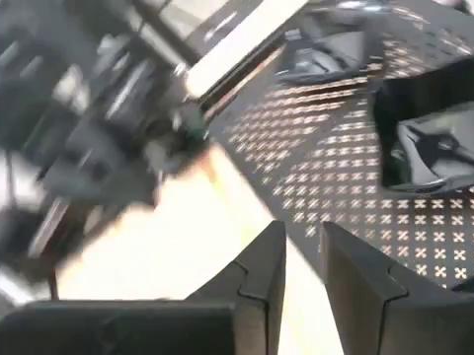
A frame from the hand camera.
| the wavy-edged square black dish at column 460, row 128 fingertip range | 18.2 centimetres. |
